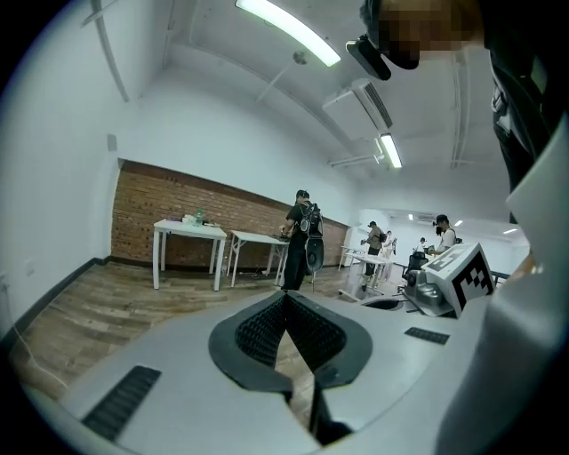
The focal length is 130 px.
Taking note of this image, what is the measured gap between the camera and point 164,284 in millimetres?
1238

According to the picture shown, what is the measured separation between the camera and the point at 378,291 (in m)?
2.380

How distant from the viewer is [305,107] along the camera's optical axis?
6.081 ft

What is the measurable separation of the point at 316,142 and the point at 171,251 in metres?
3.520

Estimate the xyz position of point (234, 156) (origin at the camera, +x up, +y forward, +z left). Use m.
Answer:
(1.054, 1.852, 0.730)

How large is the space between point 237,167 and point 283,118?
4.627 feet

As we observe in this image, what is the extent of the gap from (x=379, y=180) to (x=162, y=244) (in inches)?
209.67

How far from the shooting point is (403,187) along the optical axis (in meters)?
2.961

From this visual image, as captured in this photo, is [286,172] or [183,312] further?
[286,172]

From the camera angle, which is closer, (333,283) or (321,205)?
(333,283)

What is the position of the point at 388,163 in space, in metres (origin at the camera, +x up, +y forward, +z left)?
(1.628, 2.752, -2.750)

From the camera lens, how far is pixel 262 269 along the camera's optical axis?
250.2 centimetres

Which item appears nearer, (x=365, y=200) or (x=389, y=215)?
(x=365, y=200)

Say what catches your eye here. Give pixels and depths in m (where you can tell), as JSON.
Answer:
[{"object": "backpack", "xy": [313, 220], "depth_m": 1.715}, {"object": "brick wall", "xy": [152, 214]}]

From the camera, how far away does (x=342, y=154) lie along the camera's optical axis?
297.1 cm

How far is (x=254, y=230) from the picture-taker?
92.34 inches

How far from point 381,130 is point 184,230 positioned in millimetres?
3054

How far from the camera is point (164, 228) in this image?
1.109m
